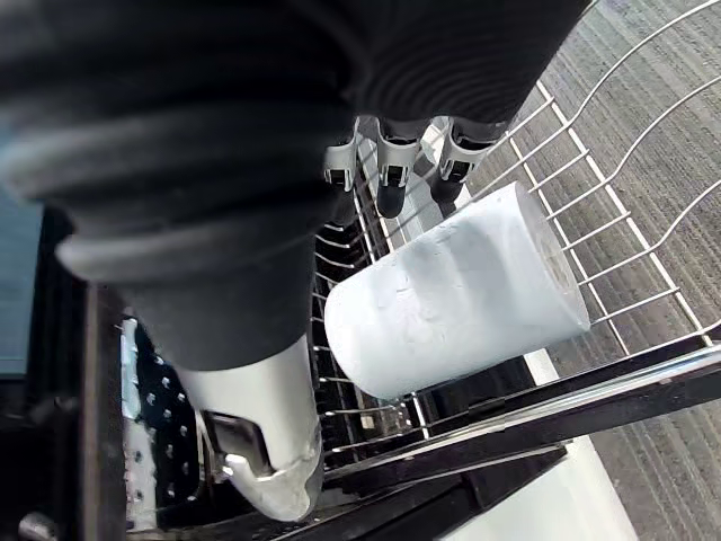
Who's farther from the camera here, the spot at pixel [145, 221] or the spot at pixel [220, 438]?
the spot at pixel [220, 438]
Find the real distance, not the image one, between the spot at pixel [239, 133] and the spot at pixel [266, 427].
0.058 m
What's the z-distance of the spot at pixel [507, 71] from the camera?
0.067 m
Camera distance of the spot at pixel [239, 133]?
0.048 m
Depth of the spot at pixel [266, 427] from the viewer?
0.073 m
